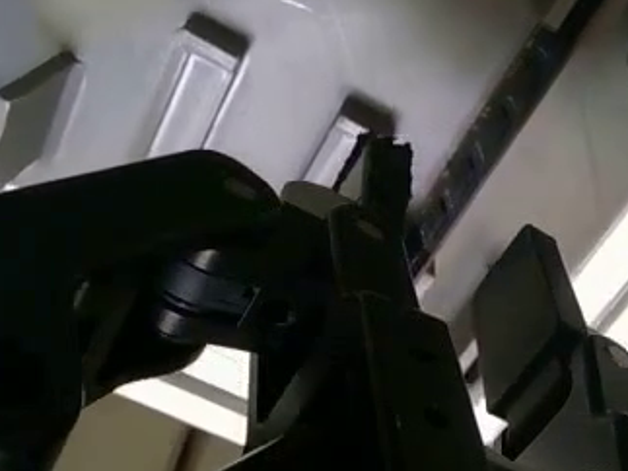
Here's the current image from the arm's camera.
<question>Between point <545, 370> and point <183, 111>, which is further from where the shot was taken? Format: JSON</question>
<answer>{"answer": "point <183, 111>"}</answer>
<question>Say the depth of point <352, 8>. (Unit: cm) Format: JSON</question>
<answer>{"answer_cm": 20.9}</answer>
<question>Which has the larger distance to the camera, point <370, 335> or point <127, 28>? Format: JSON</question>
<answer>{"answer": "point <127, 28>"}</answer>
